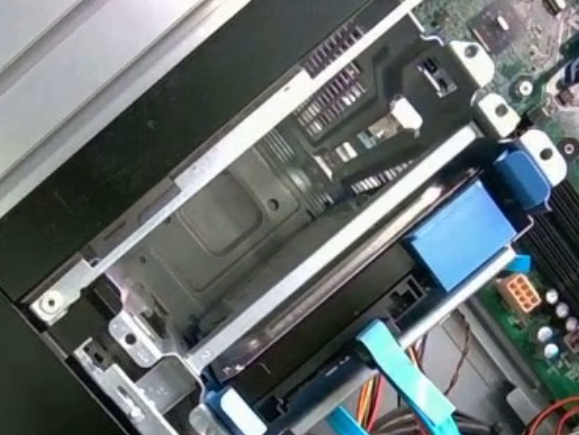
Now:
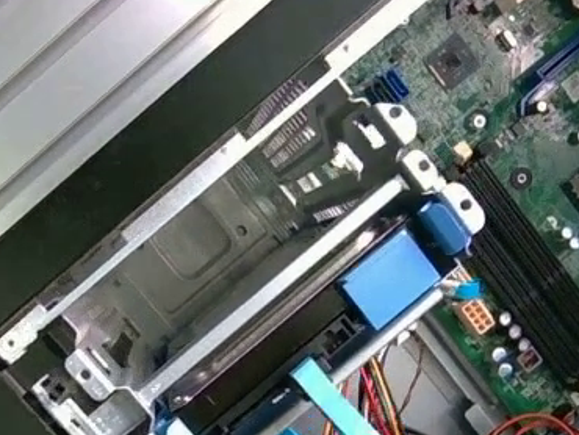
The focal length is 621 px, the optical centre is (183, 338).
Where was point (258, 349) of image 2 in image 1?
[317, 313]
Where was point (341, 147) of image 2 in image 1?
[398, 101]
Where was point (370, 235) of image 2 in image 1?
[437, 190]
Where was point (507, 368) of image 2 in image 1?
[553, 349]
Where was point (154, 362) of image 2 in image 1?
[184, 340]
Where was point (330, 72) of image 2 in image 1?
[402, 6]
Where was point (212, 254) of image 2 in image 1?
[242, 229]
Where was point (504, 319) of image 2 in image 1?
[551, 297]
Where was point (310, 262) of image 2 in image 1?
[370, 221]
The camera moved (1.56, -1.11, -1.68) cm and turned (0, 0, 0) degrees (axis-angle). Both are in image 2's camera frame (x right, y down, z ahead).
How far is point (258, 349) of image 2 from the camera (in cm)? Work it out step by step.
Same point in image 1: (317, 313)
Lens distortion: small
Corrected for the turn = (317, 313) rotated by (0, 0, 0) degrees = (317, 313)
Shift in x = 317 - 258 = 59 px
Pixels from centre = 317 - 183 = 134 px
Depth = (focal length × move right - pixels from centre × move ahead) / shift = (621 × 1.56 - 134 × (-1.68)) / 59 = (968.76 - (-225.12)) / 59 = 1193.88 / 59 = 20.2 cm
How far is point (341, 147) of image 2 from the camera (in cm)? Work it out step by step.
Same point in image 1: (398, 101)
Lens distortion: small
Corrected for the turn = (398, 101) rotated by (0, 0, 0) degrees = (398, 101)
Shift in x = 398 - 341 = 57 px
Pixels from centre = 398 - 183 = 215 px
Depth = (focal length × move right - pixels from centre × move ahead) / shift = (621 × 1.56 - 215 × (-1.68)) / 57 = (968.76 - (-361.2)) / 57 = 1329.96 / 57 = 23.3 cm
